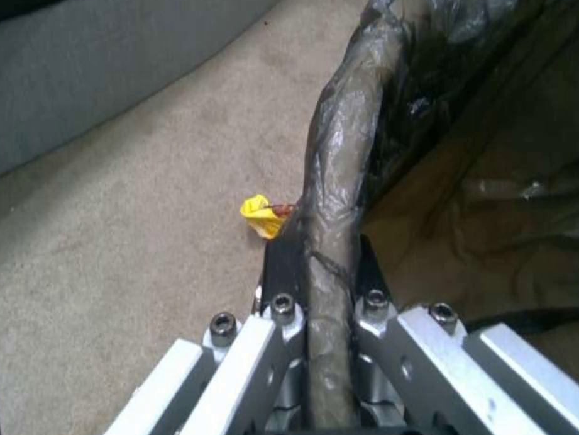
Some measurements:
What is the direct line distance between the small yellow wrapper at 263,215 and pixel 28,425?
(a) 0.338 m (b) 0.162 m
Answer:
a
For the log: distance between pixel 154,21 and pixel 207,288?
(a) 0.875 m (b) 1.838 m (c) 0.198 m (d) 0.416 m
Answer:
d
how about pixel 391,22, is it farther than 0.1 m from the camera
(a) No (b) Yes
Answer:
b
whether pixel 207,288 is farther from the viewer than pixel 164,192
(a) No (b) Yes
Answer:
a
Distance from camera to pixel 154,21 minus distance to pixel 28,425: what is it?
(a) 0.139 m (b) 0.249 m
Answer:
b
Depth of the small yellow wrapper at 263,215 from the viewer?
(a) 0.302 m (b) 0.465 m
Answer:
b
Tell me the distance between the camera and pixel 226,211.
(a) 0.839 m (b) 0.524 m
Answer:
b
distance camera pixel 62,324
(a) 0.401 m (b) 0.134 m (c) 0.232 m
Answer:
a
